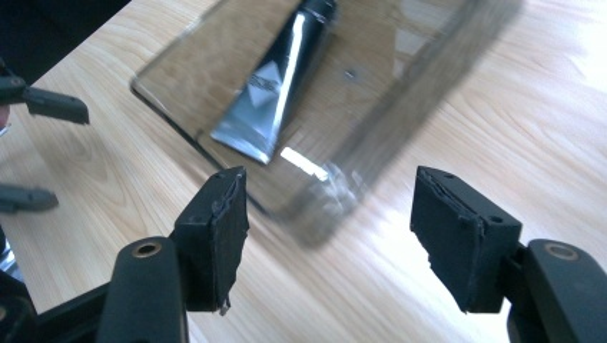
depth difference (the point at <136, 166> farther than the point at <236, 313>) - 7.8 centimeters
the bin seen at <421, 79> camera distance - 23.8 centimeters
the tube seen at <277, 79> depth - 24.2 centimeters
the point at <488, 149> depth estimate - 20.3 centimeters
